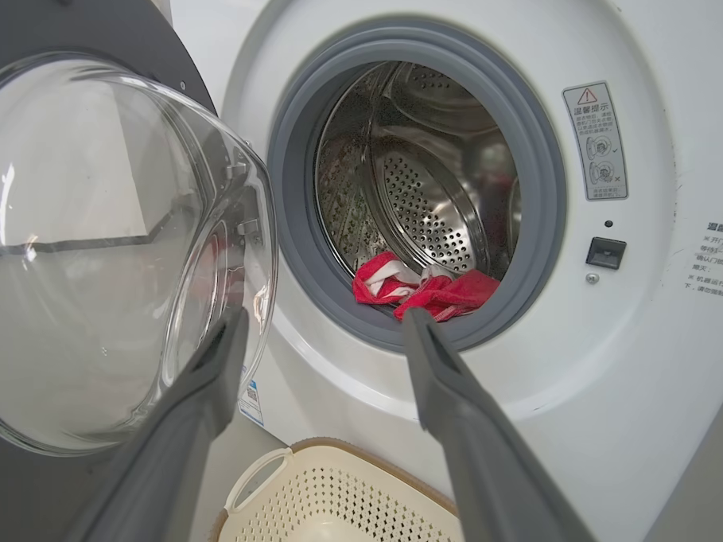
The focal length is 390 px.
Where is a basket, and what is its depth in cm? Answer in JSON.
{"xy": [345, 503], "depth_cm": 58.9}
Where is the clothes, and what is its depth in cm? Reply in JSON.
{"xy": [433, 291], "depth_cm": 48.9}
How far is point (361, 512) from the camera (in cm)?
57.5
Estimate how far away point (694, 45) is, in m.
0.211
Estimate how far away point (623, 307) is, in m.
0.298
